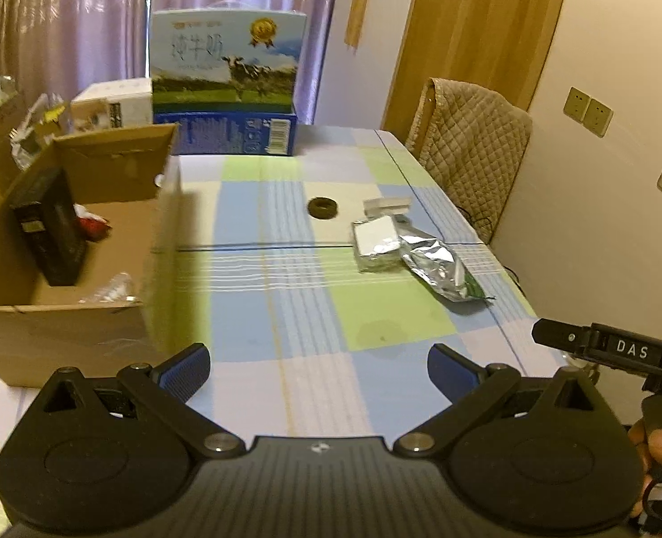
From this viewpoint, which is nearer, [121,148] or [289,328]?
[289,328]

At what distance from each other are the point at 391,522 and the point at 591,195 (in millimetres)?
1015

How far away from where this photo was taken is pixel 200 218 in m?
0.47

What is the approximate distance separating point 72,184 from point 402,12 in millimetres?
839

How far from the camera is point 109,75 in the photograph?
1156 mm

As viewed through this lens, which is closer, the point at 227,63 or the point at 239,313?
the point at 239,313

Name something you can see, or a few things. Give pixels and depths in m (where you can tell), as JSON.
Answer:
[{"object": "silver foil pouch", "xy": [441, 268], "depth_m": 0.441}, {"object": "black box", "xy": [49, 228], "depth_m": 0.271}, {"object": "open cardboard box", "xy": [61, 335], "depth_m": 0.188}, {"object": "desk", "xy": [284, 385], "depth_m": 0.314}, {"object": "clear plastic packet", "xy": [114, 291]}, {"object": "blue milk carton case", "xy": [226, 85], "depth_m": 0.520}]

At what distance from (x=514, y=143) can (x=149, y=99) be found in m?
1.01

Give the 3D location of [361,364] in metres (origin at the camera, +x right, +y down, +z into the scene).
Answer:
(0.033, 0.102, 0.347)

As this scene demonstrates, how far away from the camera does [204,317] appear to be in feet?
1.16

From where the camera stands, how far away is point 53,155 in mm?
345

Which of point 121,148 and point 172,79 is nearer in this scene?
point 121,148

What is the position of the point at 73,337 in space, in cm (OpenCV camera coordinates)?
(-19.4, 5.3, 19.4)

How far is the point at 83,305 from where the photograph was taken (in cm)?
18.1

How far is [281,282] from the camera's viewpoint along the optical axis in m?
0.41

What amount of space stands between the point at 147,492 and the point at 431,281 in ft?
1.43

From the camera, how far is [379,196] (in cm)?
60.3

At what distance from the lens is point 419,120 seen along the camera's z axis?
82.4 cm
